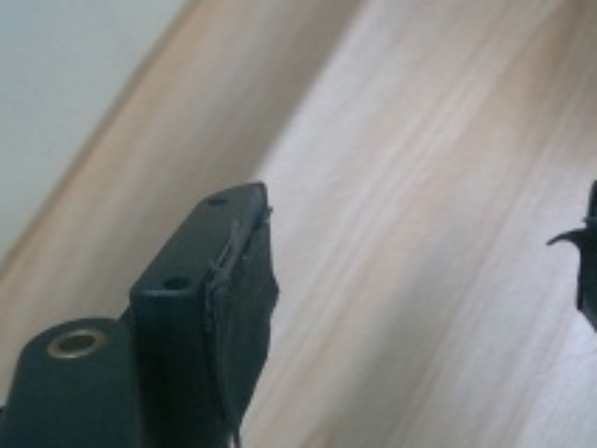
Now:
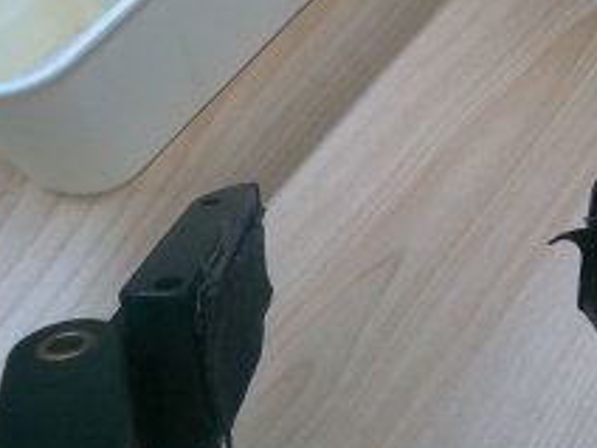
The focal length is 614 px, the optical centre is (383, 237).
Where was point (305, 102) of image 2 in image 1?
[169, 208]
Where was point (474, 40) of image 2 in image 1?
[404, 68]
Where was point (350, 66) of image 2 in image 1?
[229, 139]
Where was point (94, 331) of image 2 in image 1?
on the gripper
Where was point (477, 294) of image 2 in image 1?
out of view
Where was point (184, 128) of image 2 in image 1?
out of view
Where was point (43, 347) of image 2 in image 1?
on the gripper
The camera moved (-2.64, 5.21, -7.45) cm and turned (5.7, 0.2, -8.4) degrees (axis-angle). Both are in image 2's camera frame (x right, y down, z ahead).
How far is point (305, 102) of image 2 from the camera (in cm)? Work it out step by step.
In image 1: (169, 208)
Lens distortion: small
With the camera's turn undone = (169, 208) rotated by (-5.7, -0.2, 8.4) degrees = (169, 238)
Parallax in x = 169 - 305 = -136 px
Pixels from centre = 169 - 383 = -214 px
Depth = (focal length * move right - pixels from centre * move ahead) / parallax = (614 * (-2.64) - (-214) * (-7.45)) / (-136) = (-1620.96 - 1594.3) / (-136) = -3215.26 / (-136) = 23.6 cm
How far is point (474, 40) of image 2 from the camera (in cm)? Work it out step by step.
In image 1: (404, 68)
Lens distortion: small
With the camera's turn undone = (404, 68) rotated by (-5.7, -0.2, 8.4) degrees = (421, 137)
Parallax in y = 137 - 40 = 97 px
Pixels from centre = 137 - 237 = -100 px
Depth = (focal length * move down - pixels from centre * move ahead) / parallax = (614 * 5.21 - (-100) * (-7.45)) / 97 = (3198.94 - 745) / 97 = 2453.94 / 97 = 25.3 cm
